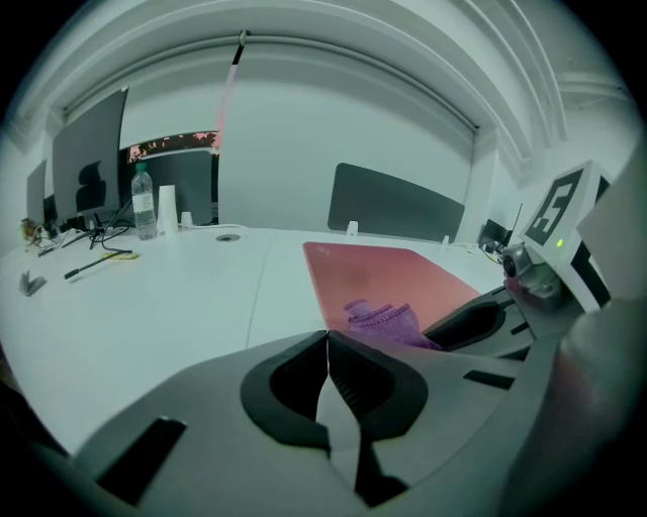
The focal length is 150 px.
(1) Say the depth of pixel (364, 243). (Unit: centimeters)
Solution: 50.1 cm
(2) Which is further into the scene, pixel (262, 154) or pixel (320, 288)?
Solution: Pixel (262, 154)
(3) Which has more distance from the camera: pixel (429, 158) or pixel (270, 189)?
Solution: Pixel (429, 158)
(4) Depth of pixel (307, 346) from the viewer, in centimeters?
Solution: 8.4 cm
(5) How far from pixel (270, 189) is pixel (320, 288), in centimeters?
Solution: 62.4 cm
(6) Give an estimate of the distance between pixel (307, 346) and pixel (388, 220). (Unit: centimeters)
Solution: 60.6 cm
